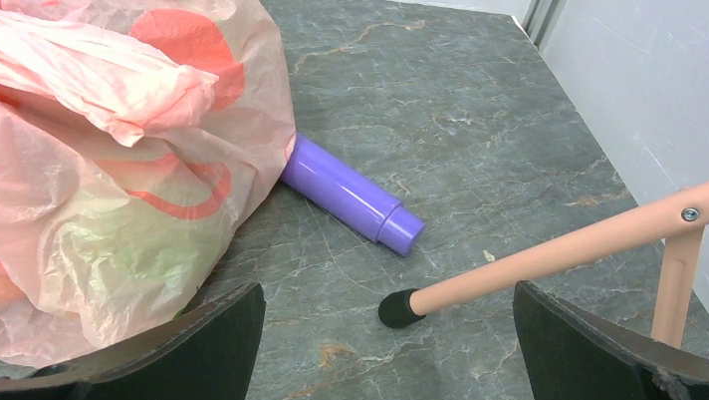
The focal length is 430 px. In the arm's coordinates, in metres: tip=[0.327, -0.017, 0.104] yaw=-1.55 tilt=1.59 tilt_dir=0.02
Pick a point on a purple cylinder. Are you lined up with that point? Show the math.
Purple cylinder: at (325, 180)
Where the gripper would land, going straight down: (358, 392)
Error right in the image ~ -0.031 m
Error up in the image ~ 0.120 m
Image right, in the arm's axes = (cos(yaw), sin(yaw)) = (cos(-1.55), sin(-1.55)) = (0.021, -1.000)
Image up, in the arm's axes = (-sin(yaw), cos(yaw)) = (1.000, 0.021)
Move = error right * image right + error up * image up = -0.031 * (0.021, -1.000) + 0.120 * (1.000, 0.021) = (0.119, 0.034) m
Target = tip + move = (0.327, -0.017) + (0.119, 0.034) = (0.446, 0.017) m
Length of the move = sqrt(0.119**2 + 0.034**2) = 0.124 m
Lined up (within 0.02 m)? 0.124 >= 0.02, so no
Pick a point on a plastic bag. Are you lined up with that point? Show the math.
Plastic bag: at (134, 120)
Where the gripper would land, going straight down: (358, 392)
Error right in the image ~ -0.086 m
Error up in the image ~ 0.032 m
Image right, in the arm's axes = (cos(yaw), sin(yaw)) = (cos(-1.55), sin(-1.55)) = (0.021, -1.000)
Image up, in the arm's axes = (-sin(yaw), cos(yaw)) = (1.000, 0.021)
Move = error right * image right + error up * image up = -0.086 * (0.021, -1.000) + 0.032 * (1.000, 0.021) = (0.030, 0.087) m
Target = tip + move = (0.327, -0.017) + (0.030, 0.087) = (0.357, 0.070) m
Length of the move = sqrt(0.030**2 + 0.087**2) = 0.092 m
Lined up (within 0.02 m)? 0.092 >= 0.02, so no
